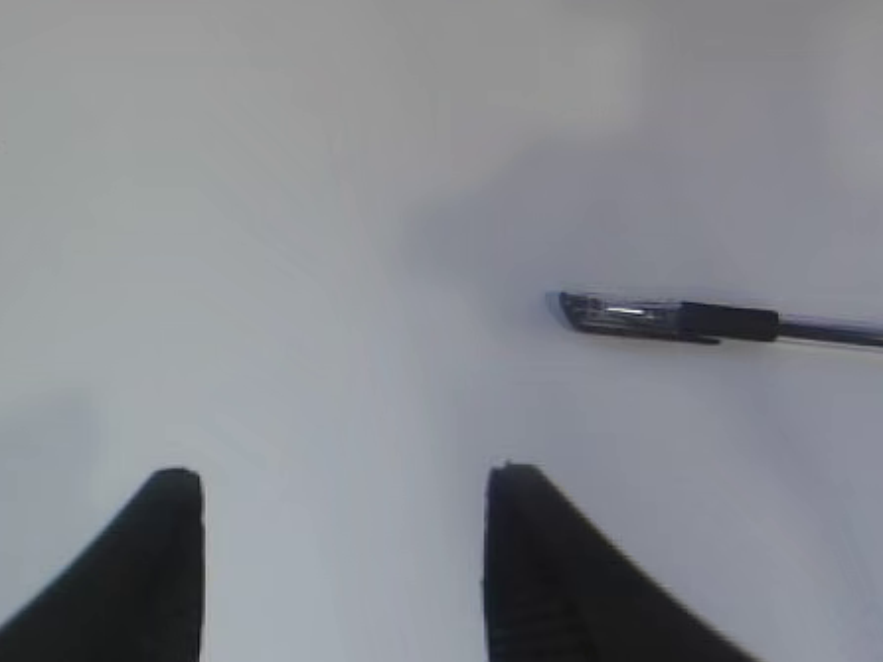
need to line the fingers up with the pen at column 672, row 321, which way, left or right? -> Should be right.
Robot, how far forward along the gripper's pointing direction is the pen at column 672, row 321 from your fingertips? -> About 19.1 cm along the axis.
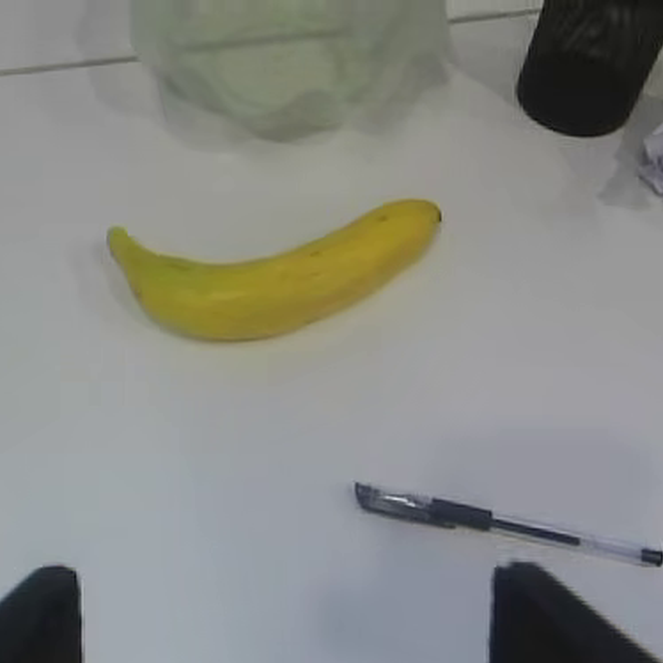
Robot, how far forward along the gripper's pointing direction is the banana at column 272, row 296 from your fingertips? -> About 34.4 cm along the axis.
